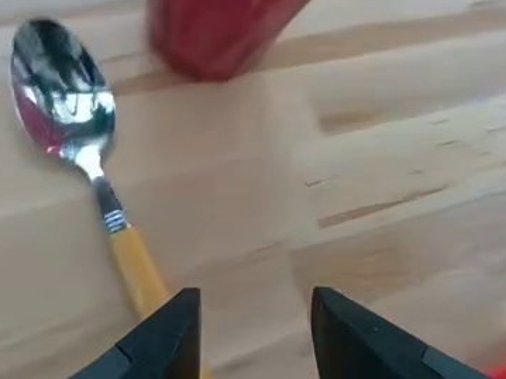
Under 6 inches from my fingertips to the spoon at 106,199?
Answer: yes
